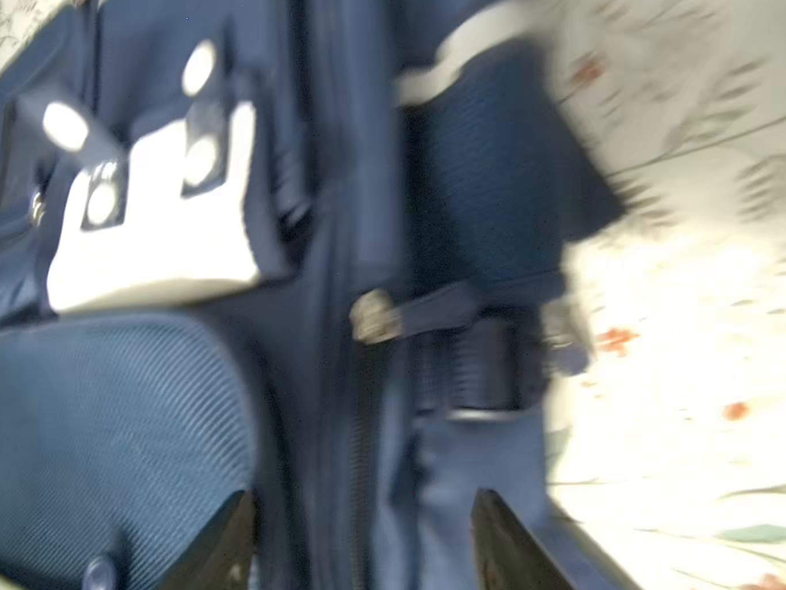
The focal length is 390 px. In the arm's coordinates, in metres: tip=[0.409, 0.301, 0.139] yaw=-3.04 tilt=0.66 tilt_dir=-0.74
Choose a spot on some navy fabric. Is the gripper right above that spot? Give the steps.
Navy fabric: pixel (106, 414)
Where the gripper would land: (470, 394)
Error right in the image ≈ -0.097 m
Error up in the image ≈ 0.012 m (as if seen from straight overhead; perspective puts the point's pixel below the landing spot)
Image right, in the arm's axes = (cos(yaw), sin(yaw)) = (cos(-3.04), sin(-3.04)) = (-0.995, -0.101)
Image up, in the arm's axes = (-sin(yaw), cos(yaw)) = (0.101, -0.995)
Move = error right × image right + error up × image up = -0.097 × (-0.995, -0.101) + 0.012 × (0.101, -0.995) = (0.098, -0.002) m
New position = tip + move = (0.409, 0.301) + (0.098, -0.002) = (0.507, 0.299) m
Length of the move = √(0.098² + (-0.002)²) = 0.098 m
Lined up (within 0.02 m)? 0.098 ≥ 0.02, so no
